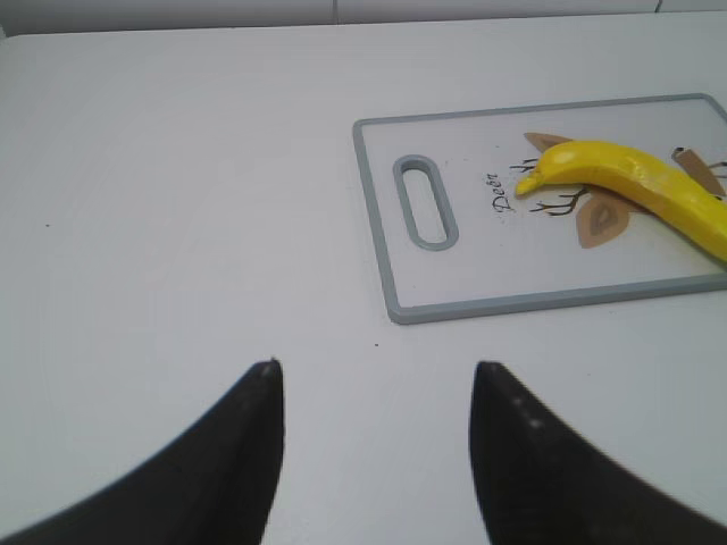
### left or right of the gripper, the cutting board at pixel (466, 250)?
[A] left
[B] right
[B] right

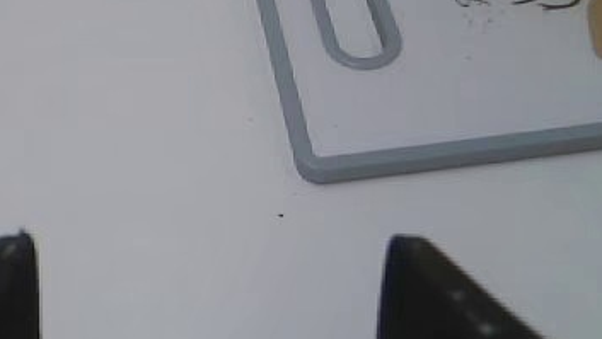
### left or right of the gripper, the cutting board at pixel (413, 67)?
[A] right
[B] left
[A] right

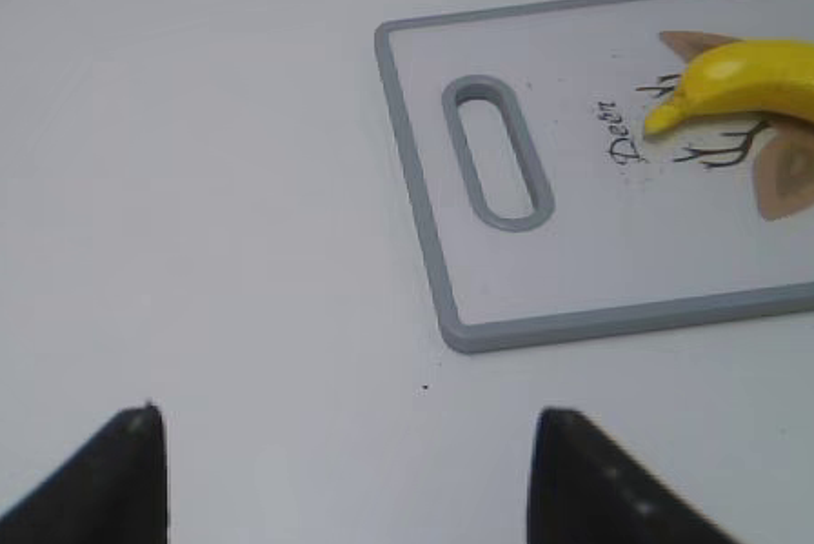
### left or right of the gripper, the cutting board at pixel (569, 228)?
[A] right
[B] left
[A] right

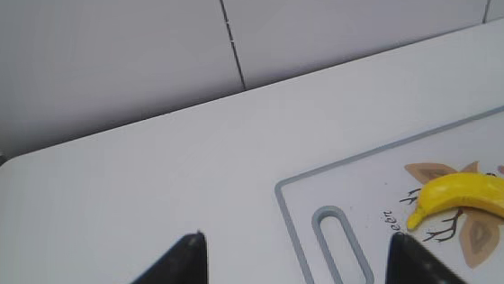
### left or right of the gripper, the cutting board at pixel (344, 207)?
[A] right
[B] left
[A] right

